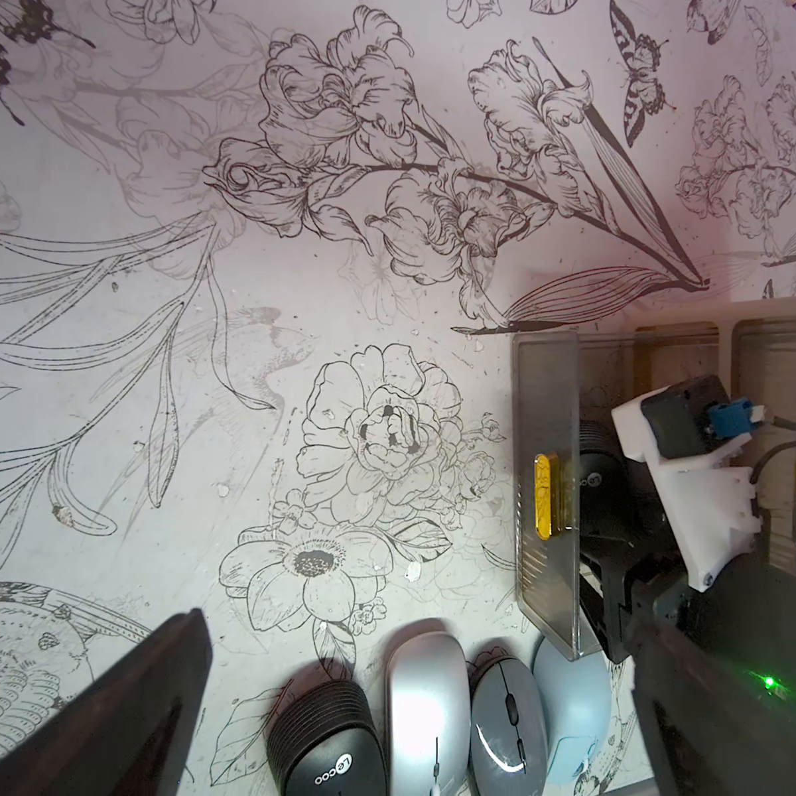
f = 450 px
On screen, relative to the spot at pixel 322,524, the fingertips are lower.
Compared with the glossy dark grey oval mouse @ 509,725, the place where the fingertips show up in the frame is higher.
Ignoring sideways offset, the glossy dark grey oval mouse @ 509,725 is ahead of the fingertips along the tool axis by 11cm.
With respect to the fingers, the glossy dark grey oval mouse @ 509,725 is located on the right.
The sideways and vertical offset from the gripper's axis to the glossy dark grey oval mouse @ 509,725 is 6cm to the right and 23cm down.
